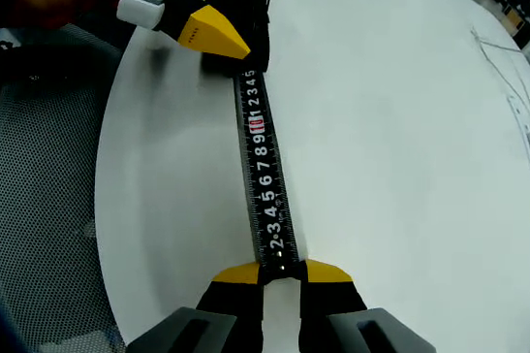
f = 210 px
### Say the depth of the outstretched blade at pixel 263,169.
12.1 centimeters.

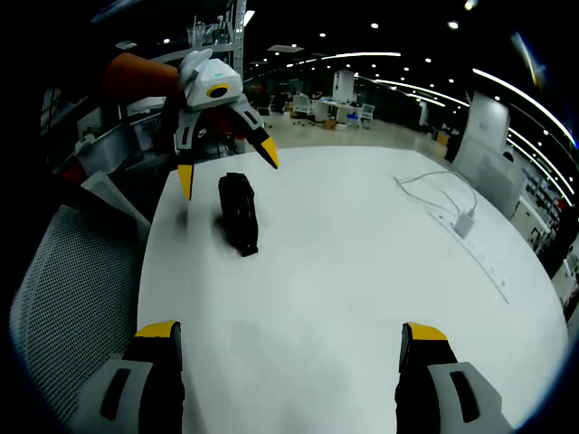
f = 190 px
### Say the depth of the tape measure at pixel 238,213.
23.8 centimeters.

